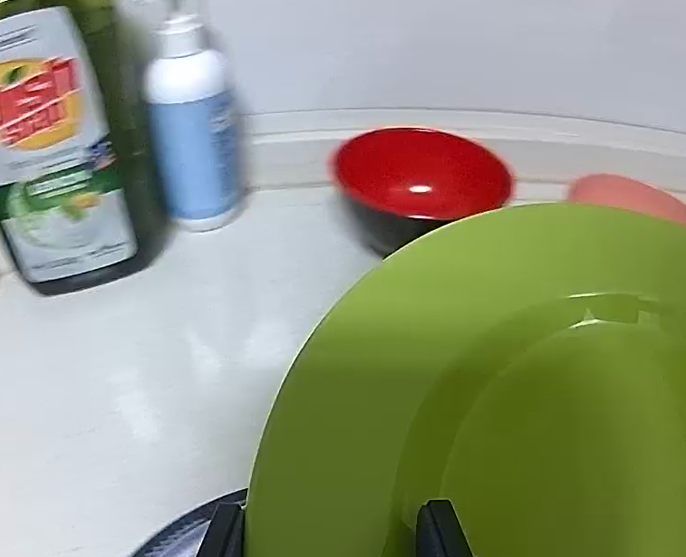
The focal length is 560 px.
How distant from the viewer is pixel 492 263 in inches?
6.48

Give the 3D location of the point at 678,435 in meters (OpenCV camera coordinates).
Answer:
(0.104, 0.044, 0.145)

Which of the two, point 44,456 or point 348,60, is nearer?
point 44,456

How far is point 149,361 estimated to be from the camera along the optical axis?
0.305m

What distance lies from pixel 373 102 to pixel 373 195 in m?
0.088

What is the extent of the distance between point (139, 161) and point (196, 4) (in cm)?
12.6

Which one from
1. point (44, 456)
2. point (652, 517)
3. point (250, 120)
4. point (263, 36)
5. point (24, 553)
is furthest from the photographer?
point (250, 120)

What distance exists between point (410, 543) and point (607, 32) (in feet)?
1.445

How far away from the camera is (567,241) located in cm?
16.9

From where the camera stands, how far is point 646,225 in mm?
172

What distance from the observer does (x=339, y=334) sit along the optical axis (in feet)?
0.474

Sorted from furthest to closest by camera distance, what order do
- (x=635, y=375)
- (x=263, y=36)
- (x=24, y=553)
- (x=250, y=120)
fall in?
(x=250, y=120), (x=263, y=36), (x=24, y=553), (x=635, y=375)

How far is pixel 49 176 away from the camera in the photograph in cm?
28.9

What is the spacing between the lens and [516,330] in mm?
158

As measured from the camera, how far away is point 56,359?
0.305 metres

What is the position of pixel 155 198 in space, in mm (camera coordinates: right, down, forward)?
(-125, -57, 360)

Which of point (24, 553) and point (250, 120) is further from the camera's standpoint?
point (250, 120)

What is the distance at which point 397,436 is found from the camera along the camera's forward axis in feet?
0.433

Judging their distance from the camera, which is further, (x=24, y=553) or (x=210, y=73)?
(x=210, y=73)

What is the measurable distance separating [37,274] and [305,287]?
7.03 inches

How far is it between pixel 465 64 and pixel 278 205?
18.4cm

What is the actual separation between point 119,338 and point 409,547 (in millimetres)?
256

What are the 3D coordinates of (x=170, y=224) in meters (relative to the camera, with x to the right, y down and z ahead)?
(-0.129, -0.044, 0.406)
